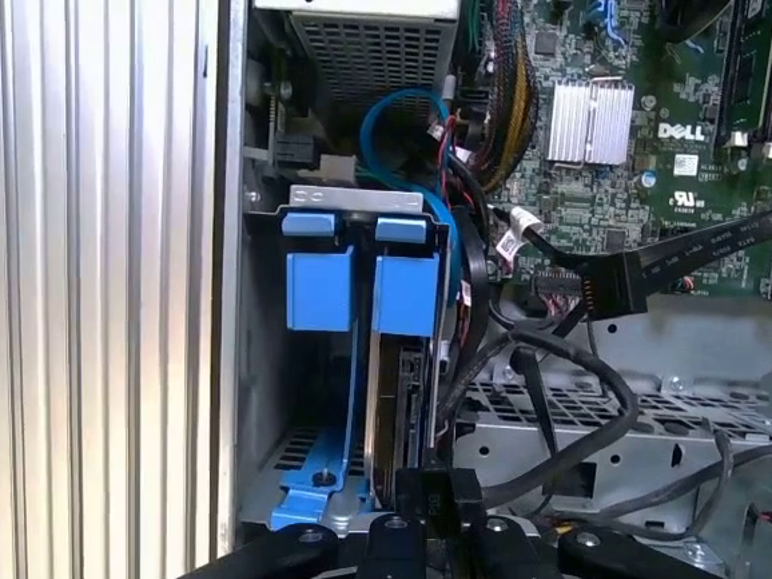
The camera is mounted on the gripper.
The real width of the small silver heatsink near (592, 112) is roughly 4.3 cm.
Measured from the camera, the small silver heatsink near (592, 112) is 28.9 cm away.
Straight-line distance, the small silver heatsink near (592, 112) to the green motherboard near (680, 183): 6.7 cm.
